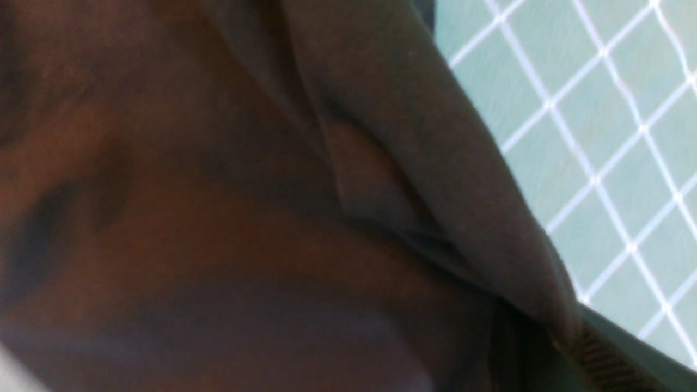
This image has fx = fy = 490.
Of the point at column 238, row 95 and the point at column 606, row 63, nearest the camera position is the point at column 238, row 95.
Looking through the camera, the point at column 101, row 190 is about 17.0cm away.
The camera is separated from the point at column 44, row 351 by 17.3cm.
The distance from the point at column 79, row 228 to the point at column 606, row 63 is 24.5cm.
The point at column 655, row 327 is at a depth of 28.2cm.
